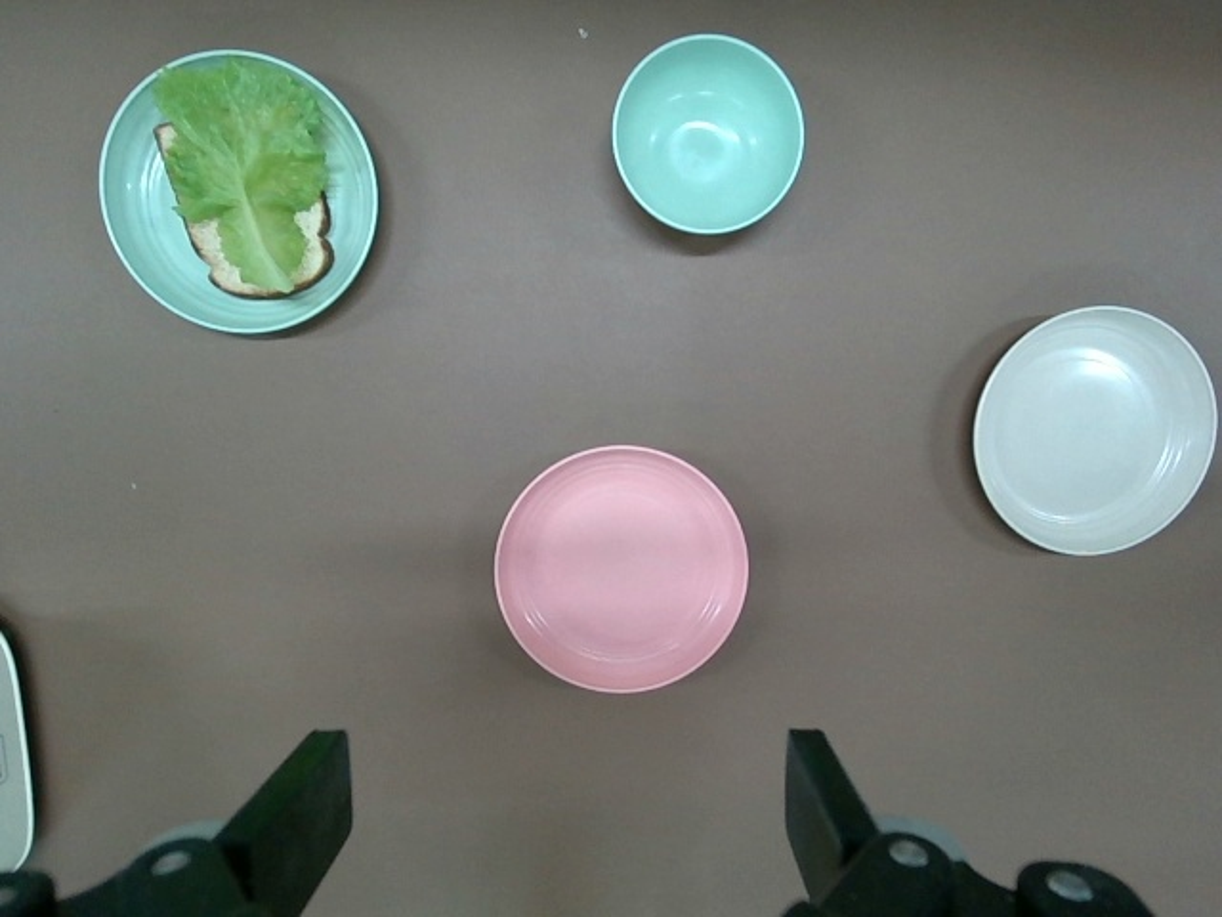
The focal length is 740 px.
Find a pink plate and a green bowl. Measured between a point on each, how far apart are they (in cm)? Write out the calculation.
Pink plate: at (623, 566), depth ≈ 59.8 cm
Green bowl: at (707, 134), depth ≈ 55.0 cm
Offset across the image ≈ 33.4 cm
Depth offset = 59.8 - 55.0 = 4.8 cm
Total distance = sqrt(offset across the image^2 + depth offset^2) = sqrt(33.4^2 + 4.8^2) = 33.7 cm
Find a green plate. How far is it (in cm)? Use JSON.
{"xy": [117, 190], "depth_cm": 54.0}
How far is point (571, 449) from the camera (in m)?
0.590
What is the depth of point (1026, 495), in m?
0.593
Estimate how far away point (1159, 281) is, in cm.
58.5
